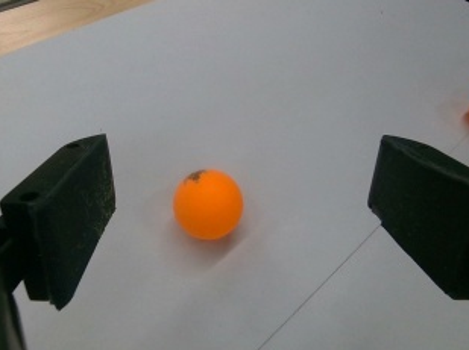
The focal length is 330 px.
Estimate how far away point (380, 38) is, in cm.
33.6
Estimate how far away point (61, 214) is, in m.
0.07
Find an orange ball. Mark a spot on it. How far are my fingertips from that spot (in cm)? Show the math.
Where the fingertips would meet: pixel (235, 167), depth ≈ 10.8 cm
Orange ball: pixel (208, 200), depth ≈ 17.2 cm
Forward = object depth − fingertip depth = 17.2 − 10.8 = 6.4 cm
Right of the fingertips ≈ -1.1 cm
Down from the fingertips ≈ 1.4 cm
Distance = √(forward² + right² + down²) = √(6.4² + (-1.1)² + 1.4²) = 6.6 cm
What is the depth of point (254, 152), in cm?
23.8
